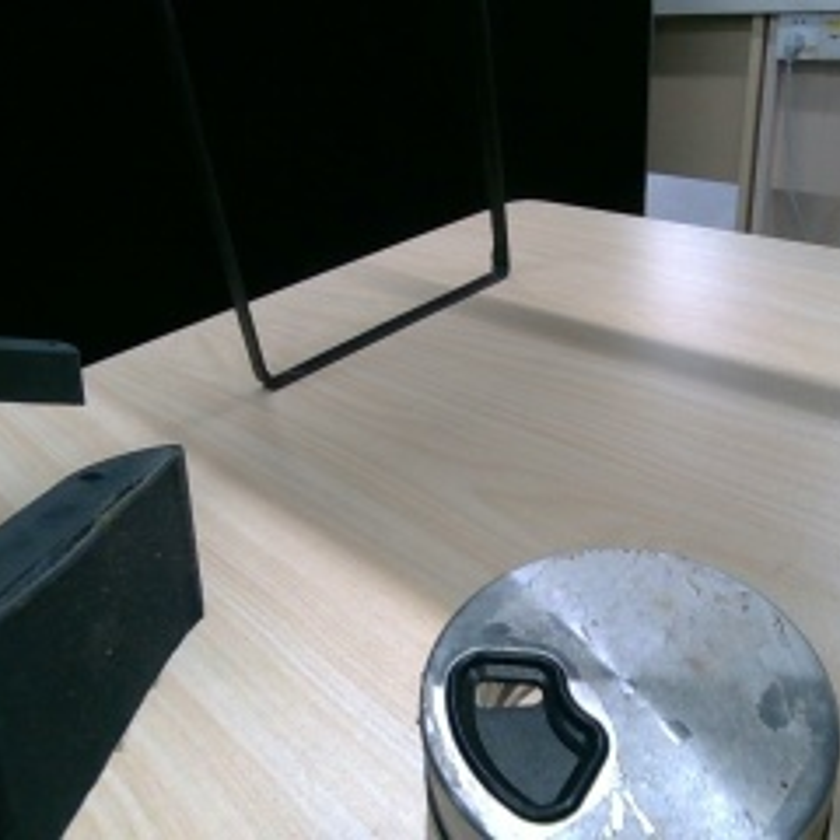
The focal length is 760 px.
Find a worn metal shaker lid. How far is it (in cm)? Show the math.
Pixel: (628, 708)
Edge pixels: (421, 693), (831, 693)
Span in pixels = 831 - 421 = 410 px
True span: about 5.3 cm
Depth = focal length * true span / span in pixels = 760 * 5.3 / 410 = 9.8 cm
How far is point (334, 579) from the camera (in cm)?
28.4
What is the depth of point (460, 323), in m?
0.471
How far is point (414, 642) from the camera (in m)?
0.254
